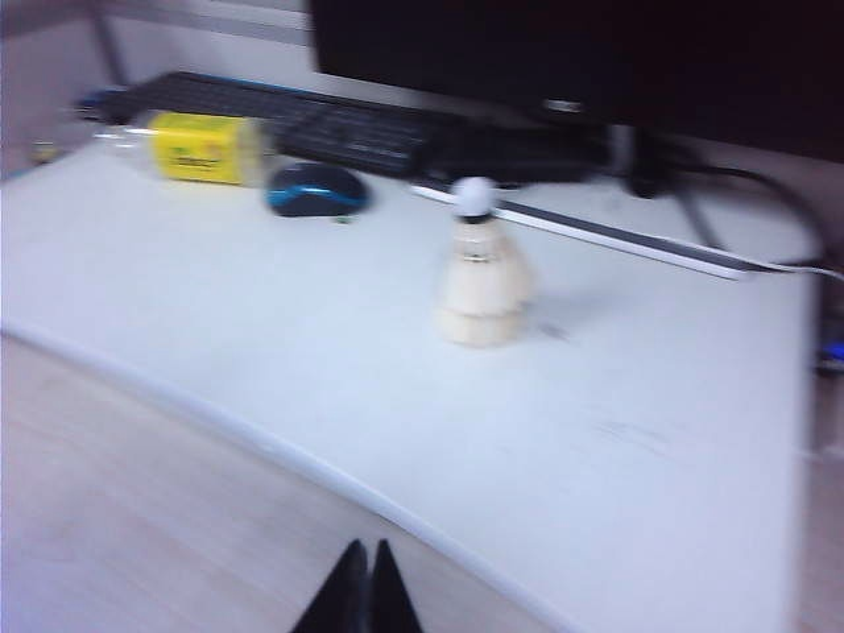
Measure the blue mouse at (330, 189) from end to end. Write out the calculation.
Actual size: about 8.8 cm
Endpoints: (268, 189), (365, 189)
Apparent size = 365 - 268 = 97 px
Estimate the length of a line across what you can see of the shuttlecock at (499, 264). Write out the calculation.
Actual size: about 5.1 cm
Endpoints: (450, 258), (527, 268)
Apparent size = sqrt((527 - 450)^2 + (268 - 258)^2) = 78 px
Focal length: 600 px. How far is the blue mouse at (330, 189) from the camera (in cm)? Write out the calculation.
Distance = focal length * actual size / apparent size = 600 * 8.8 / 97 = 54.4 cm
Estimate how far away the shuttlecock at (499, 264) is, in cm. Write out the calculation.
Distance = focal length * actual size / apparent size = 600 * 5.1 / 78 = 39.2 cm
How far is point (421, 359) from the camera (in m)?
0.406
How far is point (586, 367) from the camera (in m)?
0.396
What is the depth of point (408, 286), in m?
0.471
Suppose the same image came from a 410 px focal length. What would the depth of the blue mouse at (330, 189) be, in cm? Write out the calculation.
Distance = focal length * actual size / apparent size = 410 * 8.8 / 97 = 37.2 cm
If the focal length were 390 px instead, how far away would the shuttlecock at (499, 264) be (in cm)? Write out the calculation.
Distance = focal length * actual size / apparent size = 390 * 5.1 / 78 = 25.5 cm
